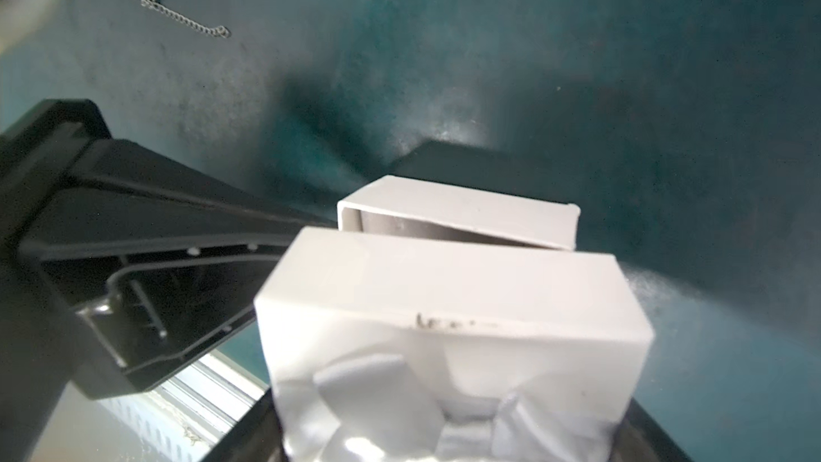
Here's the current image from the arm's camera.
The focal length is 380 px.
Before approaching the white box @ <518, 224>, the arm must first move 22 mm to the right and 30 mm up.
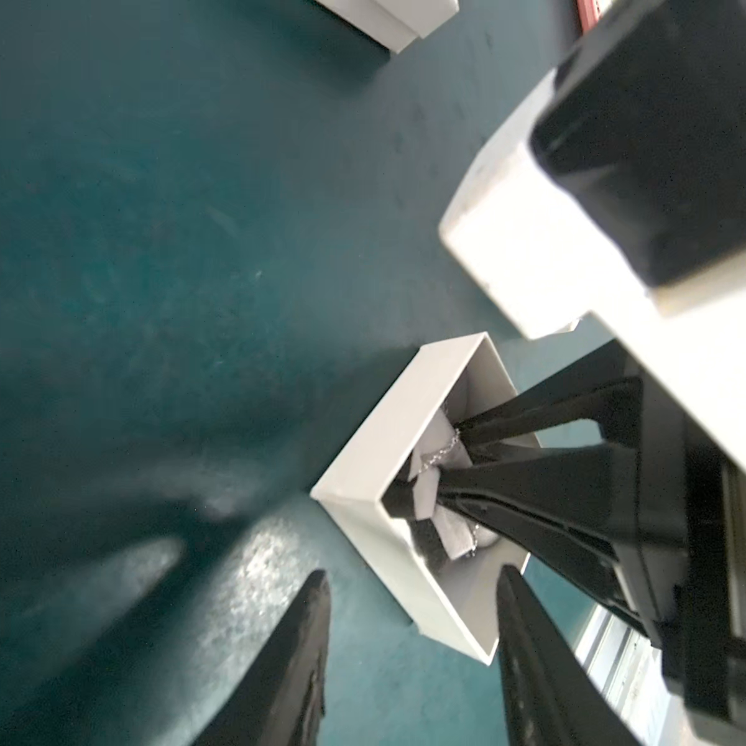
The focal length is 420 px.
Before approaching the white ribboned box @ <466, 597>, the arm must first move 19 mm to the right and 50 mm down.
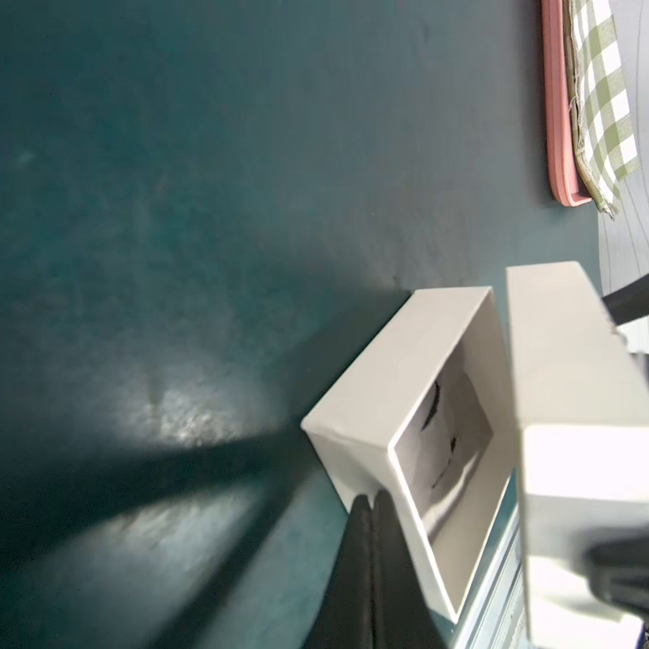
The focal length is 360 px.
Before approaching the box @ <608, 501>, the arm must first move 57 mm to the right and 10 mm up.
